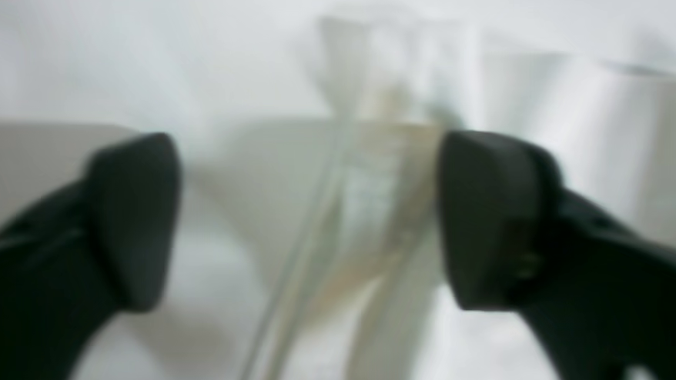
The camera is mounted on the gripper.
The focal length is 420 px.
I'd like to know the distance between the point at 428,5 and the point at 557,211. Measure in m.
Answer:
0.086
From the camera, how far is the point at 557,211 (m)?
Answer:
0.075
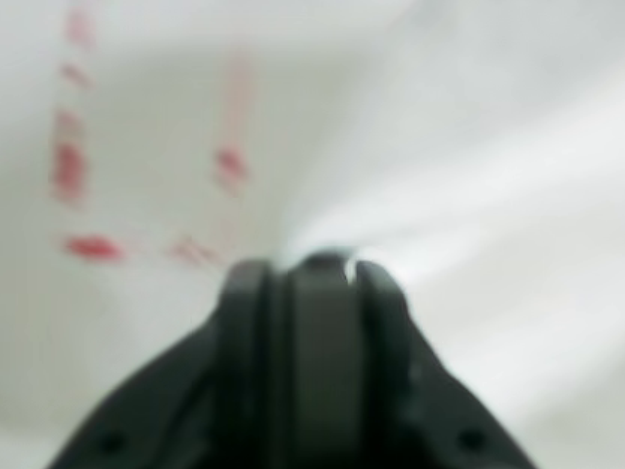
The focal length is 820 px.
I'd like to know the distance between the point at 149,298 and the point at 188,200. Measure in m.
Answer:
0.044
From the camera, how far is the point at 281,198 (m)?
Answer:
0.330
